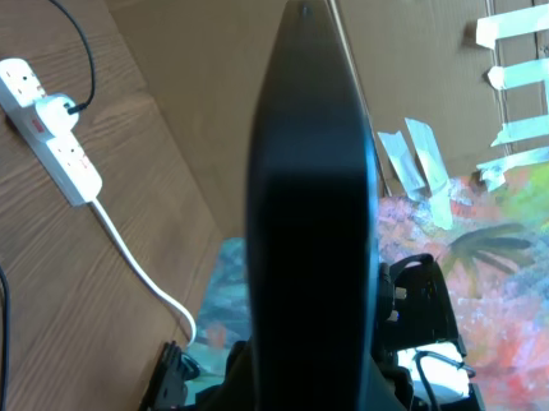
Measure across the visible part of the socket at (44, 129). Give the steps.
Real span ≈ 6.4 cm
Edge pixels: (28, 142), (68, 113)
Apparent span = √((68 − 28)² + (142 − 113)²) = 49 px
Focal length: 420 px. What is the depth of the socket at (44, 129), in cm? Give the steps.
Distance from the camera = focal length × real span ÷ apparent span = 420 × 6.4 ÷ 49 = 54.9 cm
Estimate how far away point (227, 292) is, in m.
1.200
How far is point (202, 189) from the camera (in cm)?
103.9
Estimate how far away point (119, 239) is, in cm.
65.4
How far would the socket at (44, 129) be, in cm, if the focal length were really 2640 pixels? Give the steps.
Distance from the camera = focal length × real span ÷ apparent span = 2640 × 6.4 ÷ 49 = 344.8 cm
